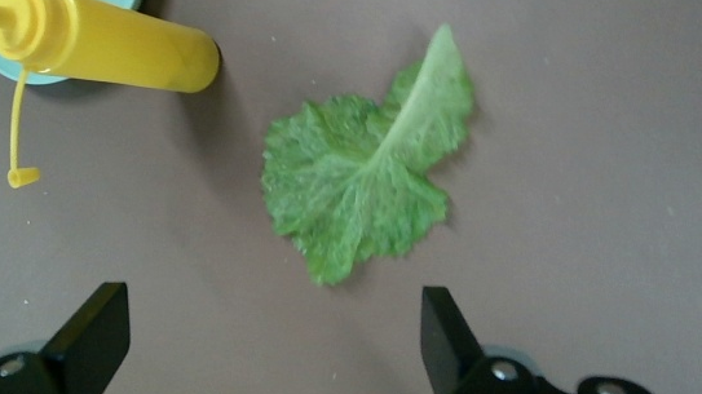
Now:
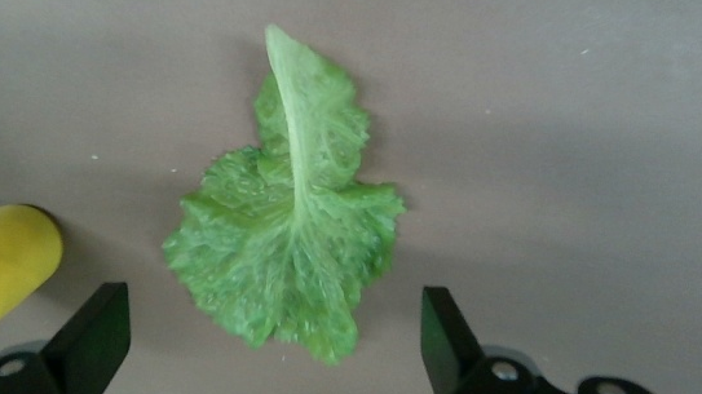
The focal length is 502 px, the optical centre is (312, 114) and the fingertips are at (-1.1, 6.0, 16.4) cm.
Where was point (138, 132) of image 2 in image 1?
[311, 42]
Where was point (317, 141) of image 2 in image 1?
[420, 123]
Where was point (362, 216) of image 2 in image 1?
[411, 202]
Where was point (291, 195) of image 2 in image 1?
[376, 149]
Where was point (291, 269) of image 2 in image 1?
[338, 197]
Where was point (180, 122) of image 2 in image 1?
[341, 54]
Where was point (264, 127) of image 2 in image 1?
[392, 93]
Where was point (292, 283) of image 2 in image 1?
[331, 210]
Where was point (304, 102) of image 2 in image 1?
[431, 89]
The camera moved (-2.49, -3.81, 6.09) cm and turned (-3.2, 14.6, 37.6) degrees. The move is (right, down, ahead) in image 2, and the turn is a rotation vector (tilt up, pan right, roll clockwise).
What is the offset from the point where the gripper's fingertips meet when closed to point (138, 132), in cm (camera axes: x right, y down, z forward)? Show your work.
Match in image 1: (311, 42)
Lens distortion: small
Without the rotation = (311, 42) rotated by (3.2, -14.6, -37.6) degrees = (133, 70)
Shift in y = 70 - 132 = -62 px
Pixels from centre = 70 - 114 = -44 px
Depth = (focal length * move down - pixels from centre * move ahead) / shift = (502 * (-3.81) - (-44) * 6.09) / (-62) = (-1912.62 - (-267.96)) / (-62) = -1644.66 / (-62) = 26.5 cm
Right of the camera = (x - centre x) * depth / focal length = (138 - 312) * 26.5 / 502 = -9.2 cm
Down from the camera = (y - centre y) * depth / focal length = (132 - 114) * 26.5 / 502 = 1.0 cm
From the fingertips = (right, down, depth) - fingertips = (-9.2, 1.0, 26.5) - (-1.1, 6.0, 16.4) = (-8.1, -5.0, 10.1) cm
Would closing now pinch that exact spot? no
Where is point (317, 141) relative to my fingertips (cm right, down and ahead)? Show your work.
Match in image 1: (420, 123)
Lens distortion: small
Without the rotation = (420, 123) rotated by (3.2, -14.6, -37.6) degrees = (274, 70)
Shift in y = 70 - 141 = -71 px
Pixels from centre = 70 - 114 = -44 px
Depth = (focal length * move down - pixels from centre * move ahead) / shift = (502 * (-3.81) - (-44) * 6.09) / (-71) = (-1912.62 - (-267.96)) / (-71) = -1644.66 / (-71) = 23.2 cm
Right of the camera = (x - centre x) * depth / focal length = (317 - 312) * 23.2 / 502 = 0.2 cm
Down from the camera = (y - centre y) * depth / focal length = (141 - 114) * 23.2 / 502 = 1.2 cm
From the fingertips = (right, down, depth) - fingertips = (0.2, 1.2, 23.2) - (-1.1, 6.0, 16.4) = (1.3, -4.8, 6.8) cm
Would closing now pinch that exact spot? no
